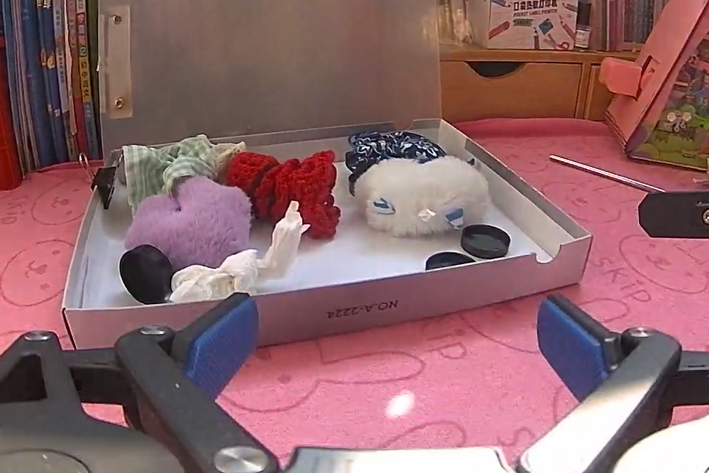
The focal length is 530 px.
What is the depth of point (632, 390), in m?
0.075
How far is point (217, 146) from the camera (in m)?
0.404
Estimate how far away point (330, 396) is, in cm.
22.7
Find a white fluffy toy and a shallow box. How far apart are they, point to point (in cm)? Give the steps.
White fluffy toy: at (405, 198), depth ~ 34.5 cm
Shallow box: at (255, 38), depth ~ 45.0 cm
Gap across the image ~ 19.0 cm
Depth gap = 45.0 - 34.5 = 10.5 cm
Straight-line distance = sqrt(gap across the image**2 + depth gap**2) = sqrt(19.0**2 + 10.5**2) = 21.7 cm
